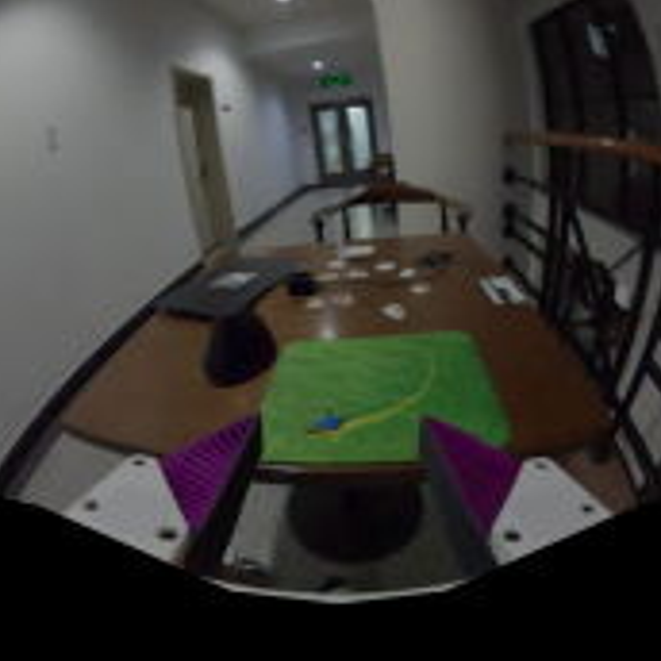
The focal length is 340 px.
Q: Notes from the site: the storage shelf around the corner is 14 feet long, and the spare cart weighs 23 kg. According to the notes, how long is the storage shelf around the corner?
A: 14 feet
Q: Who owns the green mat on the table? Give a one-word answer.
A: Unknown
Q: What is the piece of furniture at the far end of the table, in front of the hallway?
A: A wooden chair
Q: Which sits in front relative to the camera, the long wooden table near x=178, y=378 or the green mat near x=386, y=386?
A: The green mat
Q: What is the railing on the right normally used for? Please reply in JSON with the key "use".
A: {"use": "keeping people from falling and giving them something to hold"}
